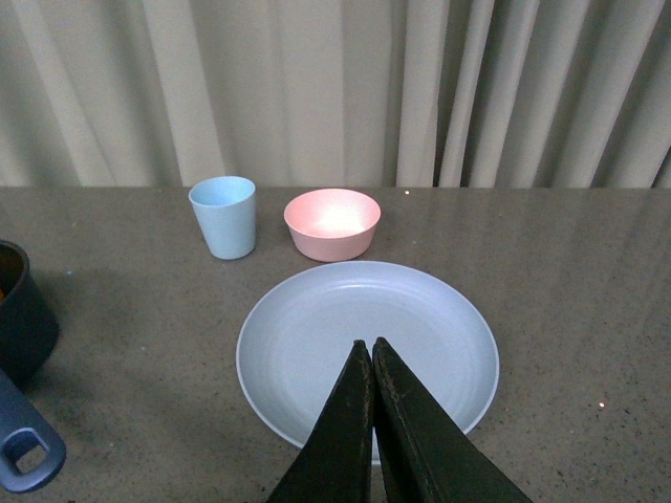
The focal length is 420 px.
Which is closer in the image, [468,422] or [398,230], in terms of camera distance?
[468,422]

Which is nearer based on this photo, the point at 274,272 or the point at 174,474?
the point at 174,474

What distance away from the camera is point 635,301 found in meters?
0.45

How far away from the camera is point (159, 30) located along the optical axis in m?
0.54

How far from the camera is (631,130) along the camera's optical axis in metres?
0.63

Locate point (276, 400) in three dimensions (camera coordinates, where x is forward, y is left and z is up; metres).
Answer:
(0.337, 0.048, -0.117)

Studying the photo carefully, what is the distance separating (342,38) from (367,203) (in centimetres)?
21.6

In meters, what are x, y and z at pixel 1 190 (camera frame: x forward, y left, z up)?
(0.684, 0.553, 0.110)

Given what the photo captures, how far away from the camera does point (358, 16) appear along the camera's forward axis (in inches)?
20.94

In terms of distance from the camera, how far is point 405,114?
611mm

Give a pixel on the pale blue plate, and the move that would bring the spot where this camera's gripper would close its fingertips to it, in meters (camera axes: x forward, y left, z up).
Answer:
[315,336], offset (0.300, 0.028, -0.055)

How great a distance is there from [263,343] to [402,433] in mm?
324

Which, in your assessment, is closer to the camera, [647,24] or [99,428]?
[99,428]

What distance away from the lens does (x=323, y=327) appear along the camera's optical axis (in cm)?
41.0

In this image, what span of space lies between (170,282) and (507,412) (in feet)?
1.23

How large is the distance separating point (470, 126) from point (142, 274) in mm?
509

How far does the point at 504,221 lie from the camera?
1.938 ft

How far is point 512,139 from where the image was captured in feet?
2.11
